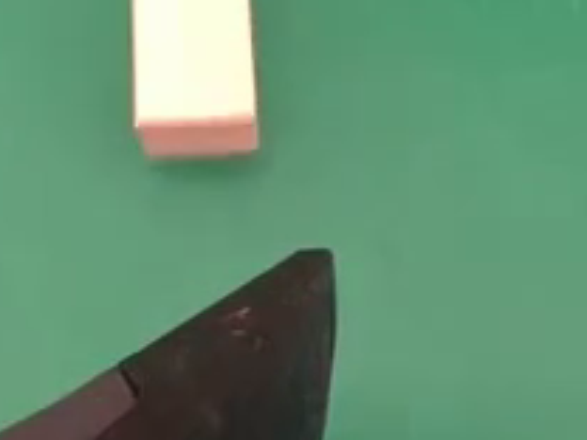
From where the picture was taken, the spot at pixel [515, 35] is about 26.6 cm away.
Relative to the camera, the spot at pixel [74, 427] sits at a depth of 7.1 cm.
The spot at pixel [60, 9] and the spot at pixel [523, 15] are 13.3 cm apart.
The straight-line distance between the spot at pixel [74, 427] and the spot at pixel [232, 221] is 18.2 cm.
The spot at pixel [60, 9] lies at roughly 26.5 cm from the camera.
